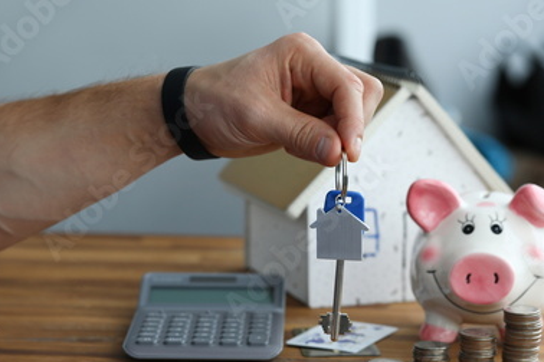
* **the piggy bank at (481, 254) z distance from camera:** 987 mm
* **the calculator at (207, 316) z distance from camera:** 1036 mm
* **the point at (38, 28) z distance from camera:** 1683 mm
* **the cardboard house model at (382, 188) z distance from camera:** 1122 mm
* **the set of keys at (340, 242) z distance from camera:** 872 mm
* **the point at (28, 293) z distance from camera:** 1154 mm
